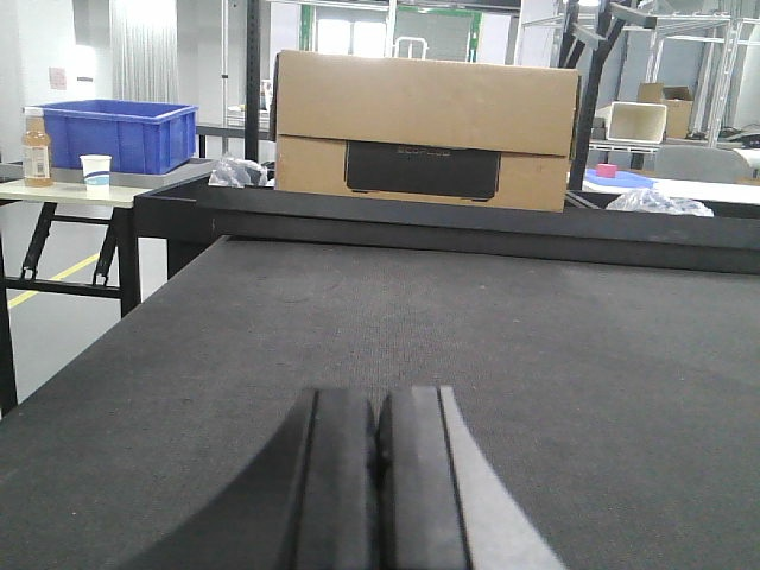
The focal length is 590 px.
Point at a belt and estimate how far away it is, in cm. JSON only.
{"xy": [475, 321], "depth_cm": 64.7}
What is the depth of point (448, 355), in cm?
55.8
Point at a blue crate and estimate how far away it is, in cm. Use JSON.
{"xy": [118, 134], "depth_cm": 131.9}
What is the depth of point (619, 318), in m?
0.68
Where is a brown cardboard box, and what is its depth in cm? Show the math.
Pixel: (423, 132)
Edge pixels: (274, 119), (570, 141)
Size in pixels = sqrt((570 - 274)**2 + (141 - 119)**2) = 297 px
Physical size ~ 45.8 cm
Depth = focal length * physical size / size in pixels = 590 * 45.8 / 297 = 91.0 cm
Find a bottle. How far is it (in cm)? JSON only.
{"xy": [37, 150], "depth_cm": 124.8}
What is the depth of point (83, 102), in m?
1.54
